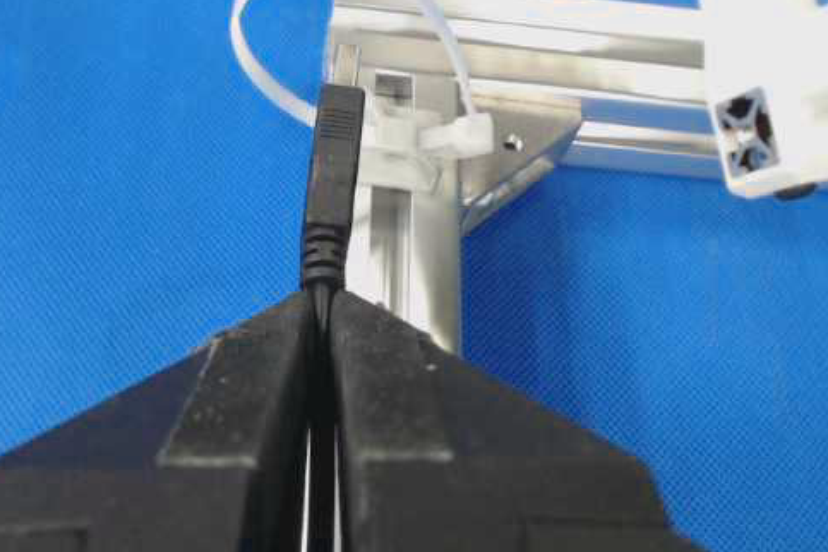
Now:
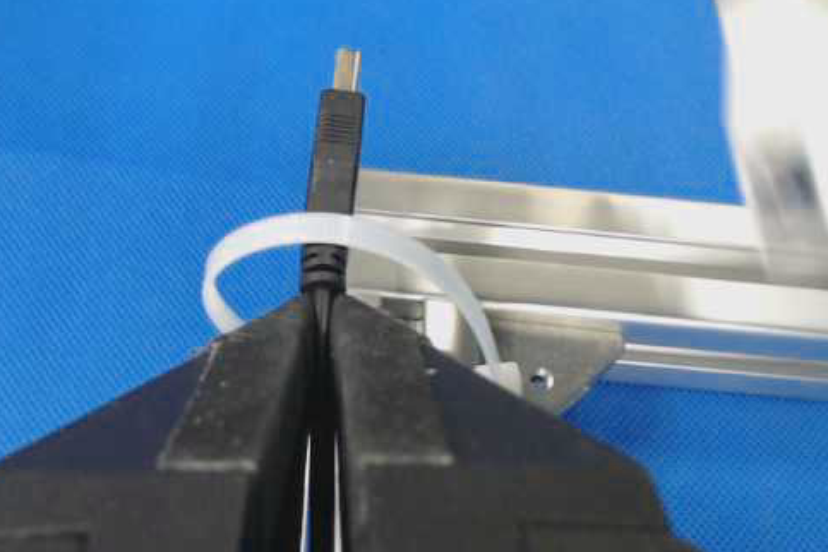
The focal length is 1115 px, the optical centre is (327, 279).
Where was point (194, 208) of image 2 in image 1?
[214, 21]
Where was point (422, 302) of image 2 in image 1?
[410, 79]
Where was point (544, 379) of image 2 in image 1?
[514, 144]
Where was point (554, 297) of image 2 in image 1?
[525, 77]
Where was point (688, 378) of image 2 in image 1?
[641, 160]
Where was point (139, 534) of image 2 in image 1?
on the gripper
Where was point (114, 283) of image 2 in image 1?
[145, 80]
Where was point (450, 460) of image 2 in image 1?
on the gripper
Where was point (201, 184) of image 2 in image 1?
[220, 2]
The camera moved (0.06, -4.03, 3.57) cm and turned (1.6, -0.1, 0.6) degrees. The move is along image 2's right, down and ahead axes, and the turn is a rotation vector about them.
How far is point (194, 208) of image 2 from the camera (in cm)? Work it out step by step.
In image 1: (214, 21)
Lens distortion: small
Without the rotation = (214, 21) rotated by (-1.6, 0.1, -0.6) degrees = (214, 55)
Shift in y = 55 - 208 = -153 px
Pixels from centre = 55 - 279 = -224 px
Depth = (focal length · move down - pixels from centre · move ahead) / shift = (1115 · (-4.03) - (-224) · 3.57) / (-153) = (-4493.45 - (-799.68)) / (-153) = -3693.77 / (-153) = 24.1 cm
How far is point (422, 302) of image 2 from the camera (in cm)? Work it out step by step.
In image 1: (410, 79)
Lens distortion: small
Without the rotation = (410, 79) rotated by (-1.6, 0.1, -0.6) degrees = (410, 110)
Shift in y = 110 - 302 = -192 px
Pixels from centre = 110 - 279 = -169 px
Depth = (focal length · move down - pixels from centre · move ahead) / shift = (1115 · (-4.03) - (-169) · 3.57) / (-192) = (-4493.45 - (-603.33)) / (-192) = -3890.12 / (-192) = 20.3 cm
